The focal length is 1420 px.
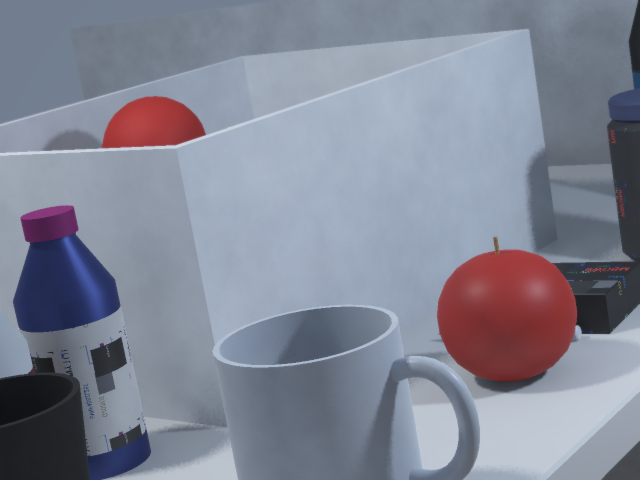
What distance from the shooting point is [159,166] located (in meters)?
0.815

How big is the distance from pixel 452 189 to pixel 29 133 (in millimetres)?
329

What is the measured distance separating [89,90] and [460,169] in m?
0.879

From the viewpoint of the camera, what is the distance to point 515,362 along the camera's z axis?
2.642ft

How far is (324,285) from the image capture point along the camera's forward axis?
0.907m

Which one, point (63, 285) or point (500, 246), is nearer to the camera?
point (63, 285)

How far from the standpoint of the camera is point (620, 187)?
102.1 centimetres

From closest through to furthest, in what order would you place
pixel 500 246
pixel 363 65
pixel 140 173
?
pixel 140 173 < pixel 500 246 < pixel 363 65

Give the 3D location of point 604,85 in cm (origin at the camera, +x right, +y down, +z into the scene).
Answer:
(28.1, -15.3, 140.2)

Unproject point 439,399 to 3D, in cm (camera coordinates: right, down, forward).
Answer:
(7.0, 9.3, 82.7)

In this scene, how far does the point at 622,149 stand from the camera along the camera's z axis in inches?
39.63

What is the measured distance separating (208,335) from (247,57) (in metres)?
0.496

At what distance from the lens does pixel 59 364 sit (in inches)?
30.66

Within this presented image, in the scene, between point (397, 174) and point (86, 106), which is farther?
point (86, 106)

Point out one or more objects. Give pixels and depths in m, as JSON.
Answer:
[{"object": "bottle", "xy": [81, 337], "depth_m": 0.777}]

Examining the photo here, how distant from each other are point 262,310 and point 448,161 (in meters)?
0.223

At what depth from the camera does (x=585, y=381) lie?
81.5cm

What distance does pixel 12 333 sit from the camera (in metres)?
0.730
